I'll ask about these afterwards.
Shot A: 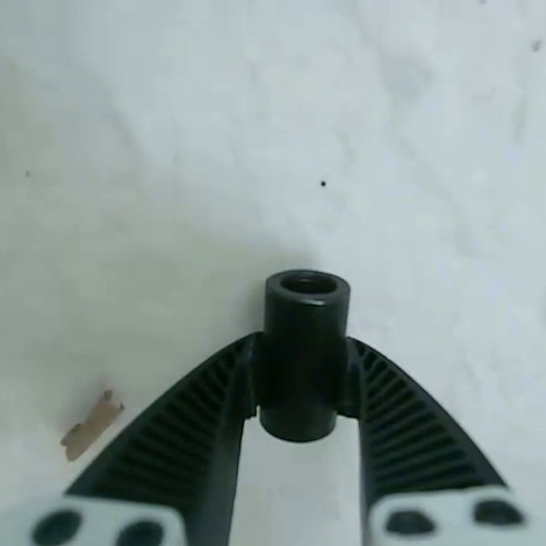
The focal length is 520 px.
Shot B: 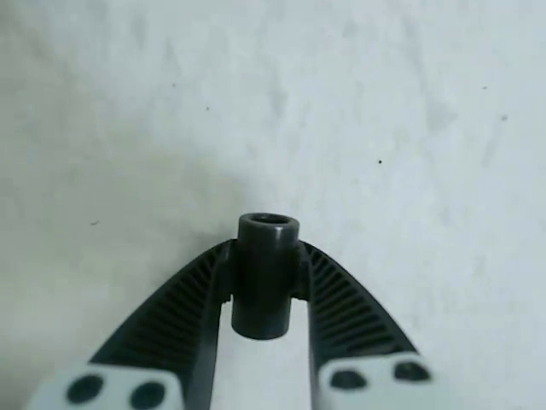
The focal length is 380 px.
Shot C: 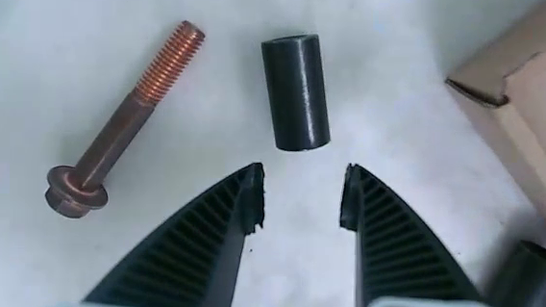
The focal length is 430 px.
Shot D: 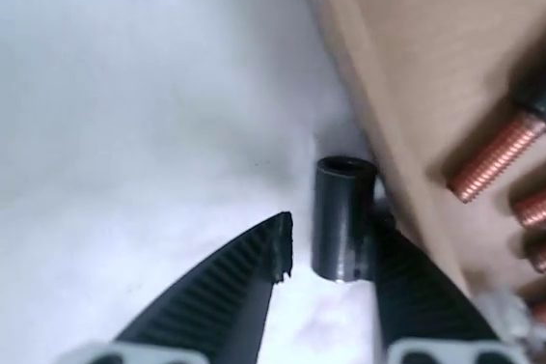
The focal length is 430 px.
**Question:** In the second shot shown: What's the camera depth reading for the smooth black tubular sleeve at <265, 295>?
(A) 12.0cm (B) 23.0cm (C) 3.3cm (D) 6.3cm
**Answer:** (A) 12.0cm

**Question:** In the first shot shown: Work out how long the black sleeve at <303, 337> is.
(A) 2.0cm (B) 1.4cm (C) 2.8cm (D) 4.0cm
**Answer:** (D) 4.0cm

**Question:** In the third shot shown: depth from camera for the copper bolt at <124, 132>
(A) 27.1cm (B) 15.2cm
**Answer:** (B) 15.2cm

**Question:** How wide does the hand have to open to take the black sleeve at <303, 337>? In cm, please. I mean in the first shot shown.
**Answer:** 2.1cm.

